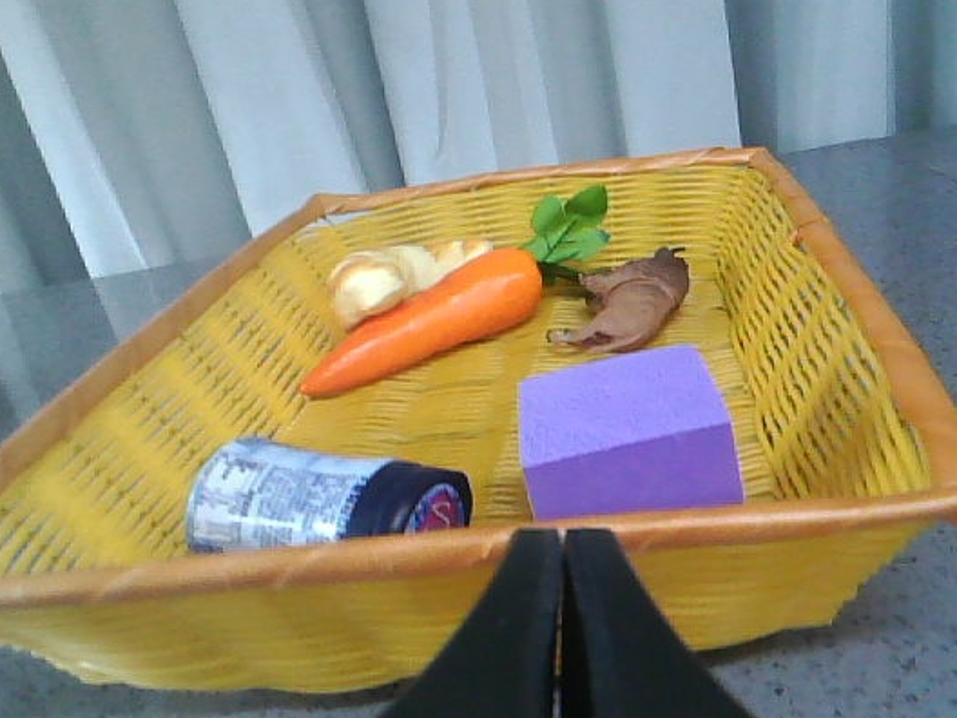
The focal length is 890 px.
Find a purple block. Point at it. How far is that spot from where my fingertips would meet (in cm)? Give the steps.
Where the fingertips would meet: pixel (584, 621), depth: about 11.7 cm
Purple block: pixel (626, 430), depth: about 25.8 cm
Ahead = object depth - fingertip depth = 25.8 - 11.7 = 14.1 cm
Right of the fingertips: about 1.6 cm
Down from the fingertips: about -1.6 cm
Distance = sqrt(ahead^2 + right^2 + down^2) = sqrt(14.1^2 + 1.6^2 + (-1.6)^2) = 14.3 cm
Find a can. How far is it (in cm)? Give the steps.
Location: (323, 497)
Opposite edges: (190, 497), (468, 480)
Size in pixels = sqrt((468 - 190)^2 + (497 - 480)^2) = 279 px
Actual size: about 8.8 cm
Distance from the camera = focal length * actual size / size in pixels = 890 * 8.8 / 279 = 28.1 cm
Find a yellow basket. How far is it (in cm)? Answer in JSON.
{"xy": [856, 388], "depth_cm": 28.5}
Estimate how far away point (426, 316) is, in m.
0.45
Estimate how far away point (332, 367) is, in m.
0.43
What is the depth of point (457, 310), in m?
0.46
